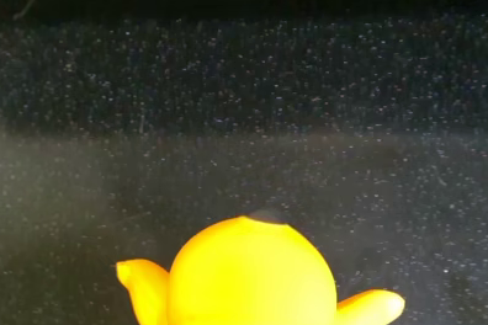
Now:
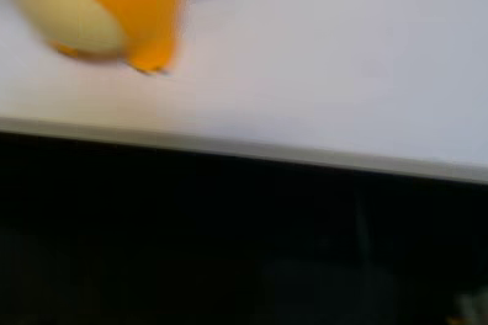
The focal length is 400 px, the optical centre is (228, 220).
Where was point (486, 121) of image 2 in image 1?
out of view
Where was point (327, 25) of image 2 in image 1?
out of view
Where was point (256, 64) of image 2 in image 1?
out of view
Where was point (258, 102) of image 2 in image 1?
out of view
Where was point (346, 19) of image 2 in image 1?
out of view
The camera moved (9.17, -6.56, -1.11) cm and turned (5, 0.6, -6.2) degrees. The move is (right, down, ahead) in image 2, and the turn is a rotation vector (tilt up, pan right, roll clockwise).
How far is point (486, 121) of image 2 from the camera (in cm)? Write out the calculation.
Same point in image 1: out of view, so can't triangulate
Estimated depth ≈ 17.4 cm
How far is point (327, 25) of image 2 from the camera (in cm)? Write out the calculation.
Same point in image 1: out of view, so can't triangulate
Estimated depth ≈ 19.8 cm
